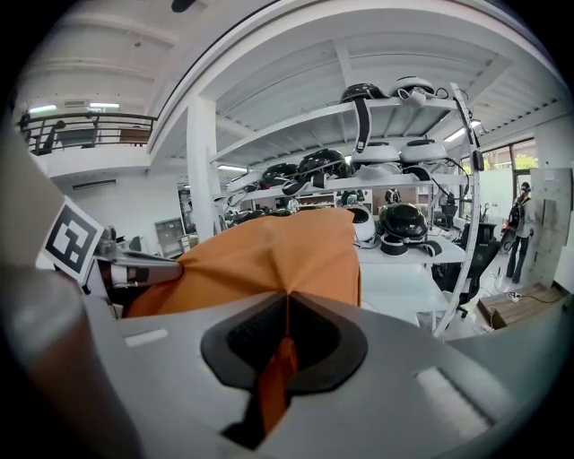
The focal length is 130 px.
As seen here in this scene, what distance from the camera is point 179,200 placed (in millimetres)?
3575

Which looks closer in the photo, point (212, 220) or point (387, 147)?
point (387, 147)

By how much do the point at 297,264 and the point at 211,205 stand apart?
1.355m

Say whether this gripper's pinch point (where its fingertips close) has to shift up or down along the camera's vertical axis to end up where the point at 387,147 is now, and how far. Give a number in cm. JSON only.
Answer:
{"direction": "up", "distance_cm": 47.8}

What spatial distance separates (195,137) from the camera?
1000 millimetres

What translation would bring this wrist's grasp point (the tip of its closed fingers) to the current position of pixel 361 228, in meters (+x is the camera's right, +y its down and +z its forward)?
(0.439, -0.047, 0.637)

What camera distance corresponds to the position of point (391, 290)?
0.820 meters

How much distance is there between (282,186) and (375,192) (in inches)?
187.84

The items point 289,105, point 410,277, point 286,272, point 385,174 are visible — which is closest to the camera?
point 286,272

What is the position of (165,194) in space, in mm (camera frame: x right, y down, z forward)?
(-3671, -985, 3159)

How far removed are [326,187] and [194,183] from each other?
48.92 inches

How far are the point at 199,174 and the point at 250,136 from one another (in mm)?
645

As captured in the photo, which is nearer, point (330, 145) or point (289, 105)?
point (330, 145)

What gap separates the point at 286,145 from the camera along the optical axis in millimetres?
1102

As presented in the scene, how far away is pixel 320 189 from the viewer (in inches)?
28.55

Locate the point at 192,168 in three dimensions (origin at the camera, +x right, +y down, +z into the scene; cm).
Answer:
(-94.2, -57.8, 110.3)

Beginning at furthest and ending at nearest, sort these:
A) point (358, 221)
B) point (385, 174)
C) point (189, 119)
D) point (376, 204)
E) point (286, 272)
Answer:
point (376, 204) > point (189, 119) > point (358, 221) > point (385, 174) > point (286, 272)

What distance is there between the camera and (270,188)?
34.48 inches

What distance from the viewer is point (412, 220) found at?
639 mm

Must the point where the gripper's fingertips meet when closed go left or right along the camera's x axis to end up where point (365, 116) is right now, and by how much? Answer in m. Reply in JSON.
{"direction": "right", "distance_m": 0.369}

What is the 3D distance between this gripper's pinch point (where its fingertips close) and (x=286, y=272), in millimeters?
17

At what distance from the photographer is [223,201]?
1.090 metres

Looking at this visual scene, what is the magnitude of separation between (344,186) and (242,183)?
80.5cm

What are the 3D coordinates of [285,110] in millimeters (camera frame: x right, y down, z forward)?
(-49, -1907, 1817)

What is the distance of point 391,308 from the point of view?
0.662m

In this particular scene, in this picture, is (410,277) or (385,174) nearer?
(385,174)

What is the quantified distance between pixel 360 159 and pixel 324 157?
8.24 inches
